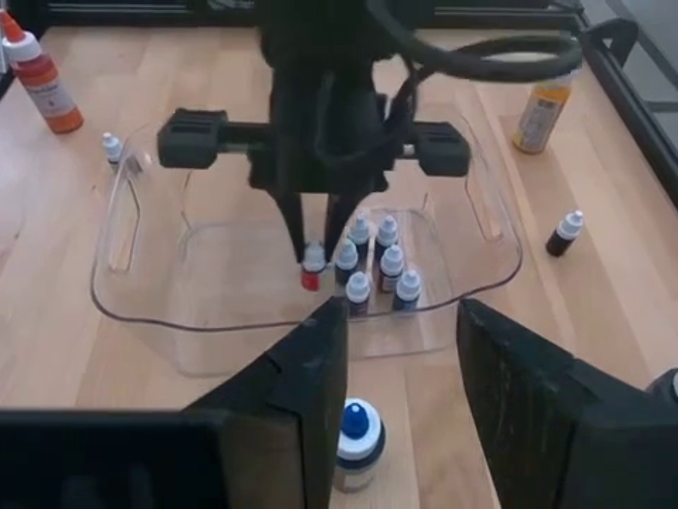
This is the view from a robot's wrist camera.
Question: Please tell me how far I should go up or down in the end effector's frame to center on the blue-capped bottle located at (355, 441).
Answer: 4.4 inches down

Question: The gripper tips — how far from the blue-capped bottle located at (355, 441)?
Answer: 5.5 inches

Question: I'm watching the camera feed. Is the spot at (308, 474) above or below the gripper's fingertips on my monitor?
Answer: below

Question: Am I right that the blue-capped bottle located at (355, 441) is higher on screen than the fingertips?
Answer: no

